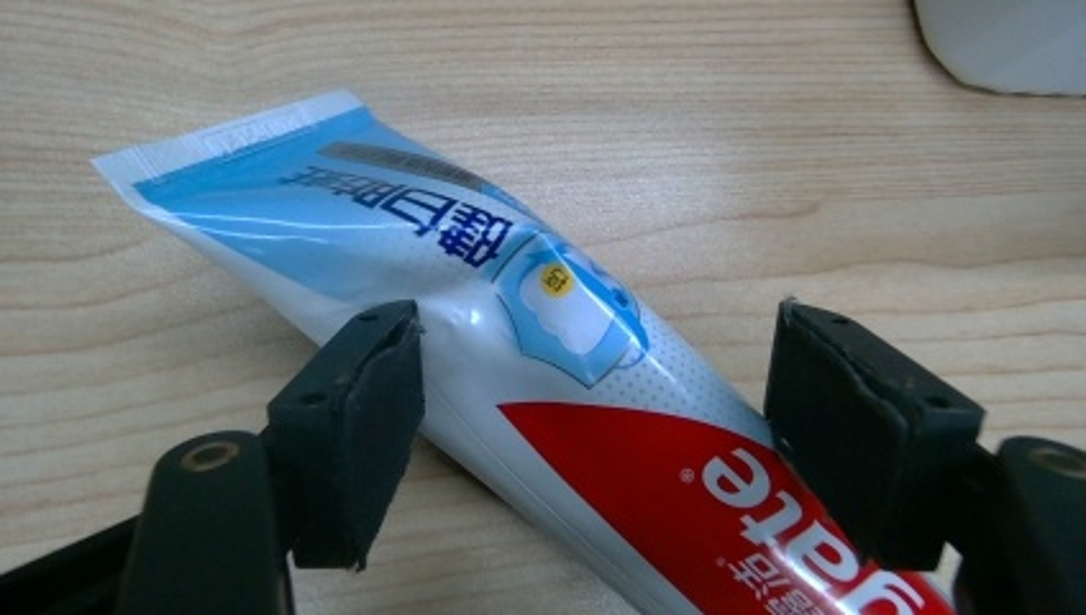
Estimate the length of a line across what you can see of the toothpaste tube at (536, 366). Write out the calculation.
Actual span ≈ 4.1 cm
Endpoints: (462, 461), (608, 276)
Apparent span = sqrt((608 - 462)^2 + (461 - 276)^2) = 236 px
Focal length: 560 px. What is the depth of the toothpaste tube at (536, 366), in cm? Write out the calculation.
Distance from the camera = focal length * actual span / apparent span = 560 * 4.1 / 236 = 9.7 cm
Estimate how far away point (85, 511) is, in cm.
10.6
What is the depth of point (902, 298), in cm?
14.2
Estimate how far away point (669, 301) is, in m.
0.13
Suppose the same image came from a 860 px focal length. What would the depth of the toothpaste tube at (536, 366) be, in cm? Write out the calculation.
Distance from the camera = focal length * actual span / apparent span = 860 * 4.1 / 236 = 14.9 cm
